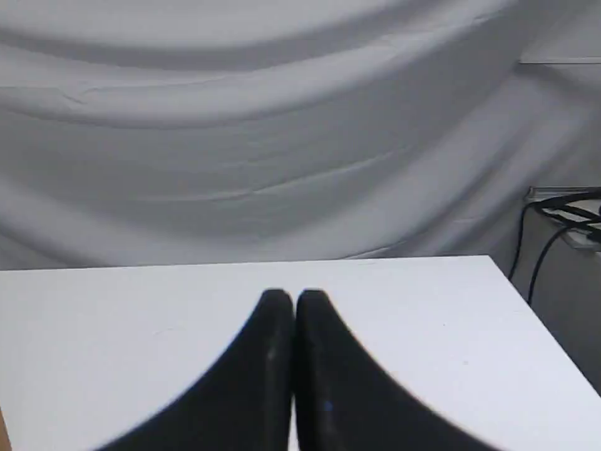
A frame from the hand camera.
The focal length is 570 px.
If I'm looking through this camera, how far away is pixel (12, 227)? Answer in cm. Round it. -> 125 cm
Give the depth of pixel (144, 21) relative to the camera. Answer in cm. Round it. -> 105 cm
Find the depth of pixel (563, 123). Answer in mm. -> 1312 mm
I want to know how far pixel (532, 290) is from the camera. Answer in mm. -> 1414 mm
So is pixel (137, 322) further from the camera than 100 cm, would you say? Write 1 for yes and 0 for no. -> 0
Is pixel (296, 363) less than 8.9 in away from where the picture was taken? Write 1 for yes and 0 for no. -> 1
